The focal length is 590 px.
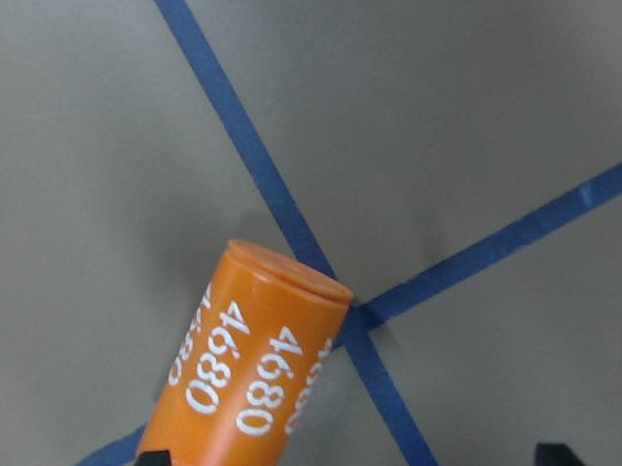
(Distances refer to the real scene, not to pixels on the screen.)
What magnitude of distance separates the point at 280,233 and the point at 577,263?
0.363 feet

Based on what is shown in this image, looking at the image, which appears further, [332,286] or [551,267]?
[551,267]

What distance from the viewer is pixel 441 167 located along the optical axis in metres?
0.22

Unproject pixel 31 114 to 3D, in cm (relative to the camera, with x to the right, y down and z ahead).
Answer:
(-10.8, -4.6, 22.8)

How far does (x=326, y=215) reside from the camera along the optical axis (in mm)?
224

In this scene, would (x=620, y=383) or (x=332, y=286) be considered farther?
(x=620, y=383)

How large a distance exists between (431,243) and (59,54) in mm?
159

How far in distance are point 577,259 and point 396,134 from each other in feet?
0.27

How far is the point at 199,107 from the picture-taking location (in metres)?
0.23

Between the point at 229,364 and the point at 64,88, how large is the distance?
12.7 cm

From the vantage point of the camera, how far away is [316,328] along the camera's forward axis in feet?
0.61

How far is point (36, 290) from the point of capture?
0.755 feet

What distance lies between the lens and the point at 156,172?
0.23m

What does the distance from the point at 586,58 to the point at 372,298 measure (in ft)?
0.39

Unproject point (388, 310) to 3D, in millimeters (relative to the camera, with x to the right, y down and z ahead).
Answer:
(29, 29, 223)

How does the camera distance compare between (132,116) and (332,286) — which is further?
(132,116)

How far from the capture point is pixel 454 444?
0.22m

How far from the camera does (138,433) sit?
0.23m

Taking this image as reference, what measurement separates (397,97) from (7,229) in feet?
0.52

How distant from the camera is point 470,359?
222 mm

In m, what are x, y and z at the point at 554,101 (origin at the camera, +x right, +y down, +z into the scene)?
(0.089, -0.048, 0.219)
